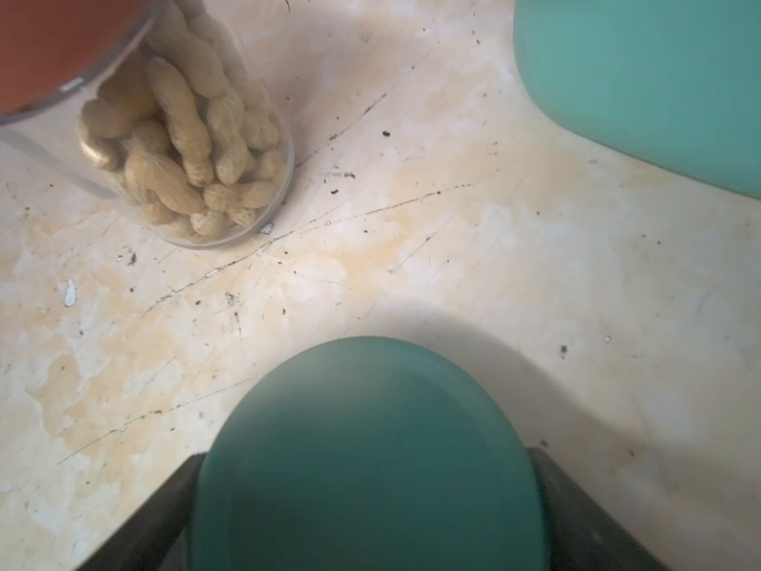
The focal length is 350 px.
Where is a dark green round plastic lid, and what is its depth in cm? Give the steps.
Pixel: (429, 498)
Edges: (202, 469), (531, 469)
Span in pixels = 531 − 202 = 329 px
Actual span ≈ 7.5 cm
Distance = focal length × actual span / span in pixels = 350 × 7.5 / 329 = 8.0 cm
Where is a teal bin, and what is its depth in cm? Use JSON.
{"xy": [702, 75], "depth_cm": 9.9}
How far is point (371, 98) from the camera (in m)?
0.18
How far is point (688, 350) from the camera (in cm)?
11.4
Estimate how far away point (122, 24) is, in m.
0.09
